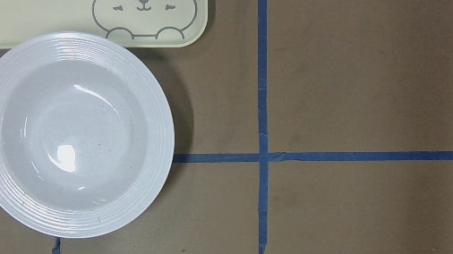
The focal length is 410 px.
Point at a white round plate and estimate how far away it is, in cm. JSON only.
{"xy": [72, 123], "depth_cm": 47.1}
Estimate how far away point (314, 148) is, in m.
0.468
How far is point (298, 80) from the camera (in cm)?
46.1
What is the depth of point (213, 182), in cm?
47.7
